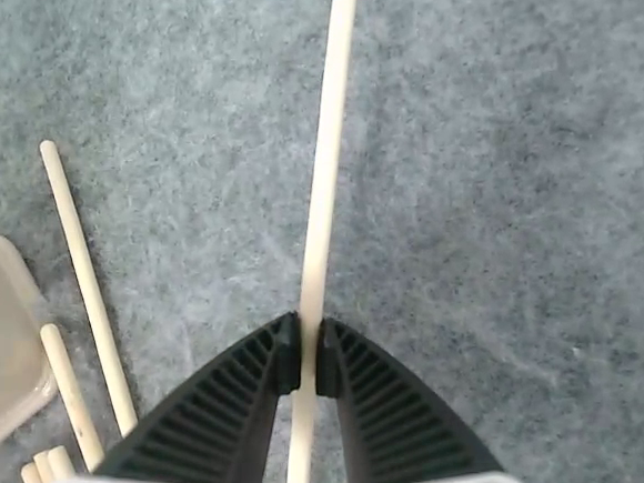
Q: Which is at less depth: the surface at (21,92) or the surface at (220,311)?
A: The surface at (220,311) is in front.
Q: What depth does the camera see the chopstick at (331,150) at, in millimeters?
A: 131 millimetres or so.
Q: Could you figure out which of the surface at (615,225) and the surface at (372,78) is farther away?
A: The surface at (372,78) is deeper.
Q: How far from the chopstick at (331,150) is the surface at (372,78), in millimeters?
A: About 50 millimetres apart.
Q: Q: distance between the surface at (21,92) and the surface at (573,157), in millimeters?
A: The distance is about 218 millimetres.
